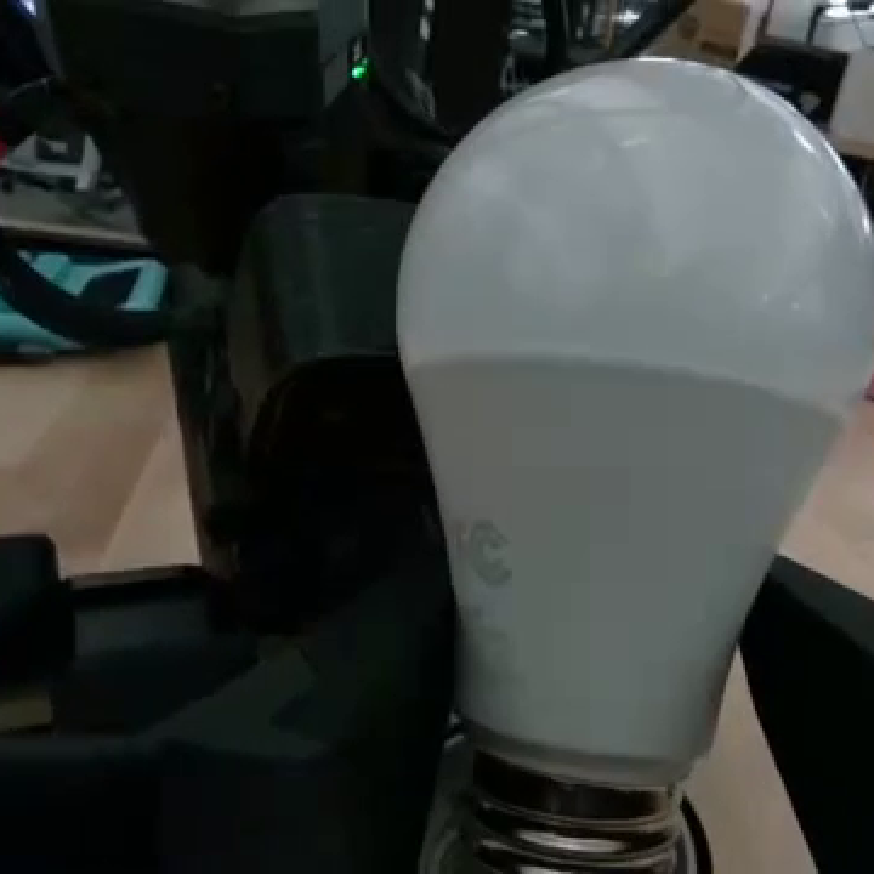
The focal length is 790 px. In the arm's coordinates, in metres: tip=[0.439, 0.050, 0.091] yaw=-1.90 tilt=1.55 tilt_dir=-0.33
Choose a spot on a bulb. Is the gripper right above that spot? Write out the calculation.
Bulb: at (644, 290)
Spot straight below the gripper: below the image
Offset right in the image ~ -0.006 m
Offset up in the image ~ -0.024 m, after correcting for the viewing angle (in raw pixels, the point is above the landing spot)
Image right, in the arm's axes = (cos(yaw), sin(yaw)) = (cos(-1.90), sin(-1.90)) = (-0.323, -0.946)
Image up, in the arm's axes = (-sin(yaw), cos(yaw)) = (0.946, -0.323)
Move = offset right * image right + offset up * image up = -0.006 * (-0.323, -0.946) + (-0.024) * (0.946, -0.323) = (-0.021, 0.013) m
Goal = tip + move = (0.439, 0.050) + (-0.021, 0.013) = (0.418, 0.063) m
Length of the move = sqrt((-0.021)**2 + 0.013**2) = 0.025 m
Lined up (within 0.02 m)? 0.025 >= 0.02, so no
